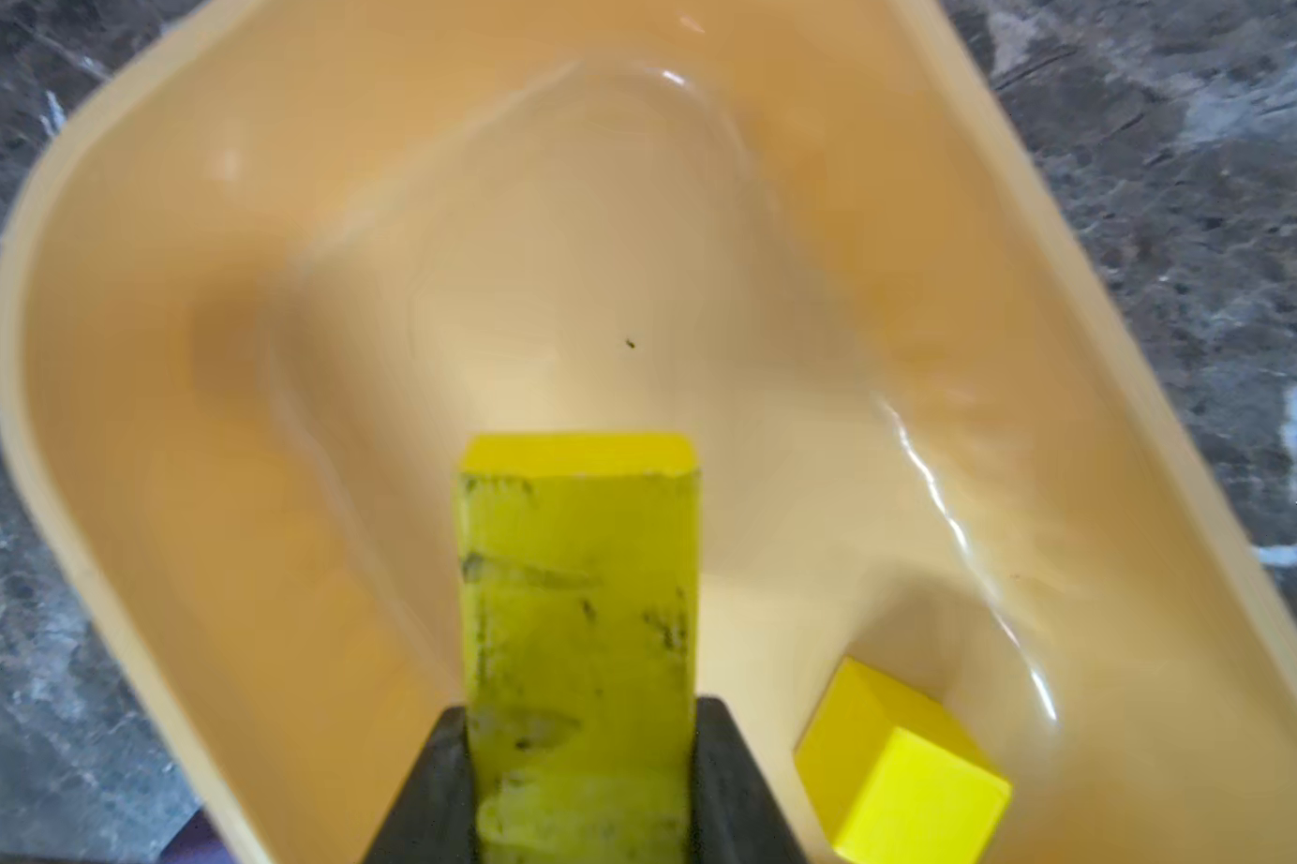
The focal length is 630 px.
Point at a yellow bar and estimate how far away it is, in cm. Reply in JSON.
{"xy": [574, 581], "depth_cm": 7.5}
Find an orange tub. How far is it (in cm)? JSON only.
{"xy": [123, 501], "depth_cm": 11.2}
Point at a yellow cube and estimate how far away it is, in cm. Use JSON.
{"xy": [901, 782], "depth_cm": 13.3}
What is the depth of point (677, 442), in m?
0.082
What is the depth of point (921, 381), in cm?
14.9
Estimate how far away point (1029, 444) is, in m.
0.127
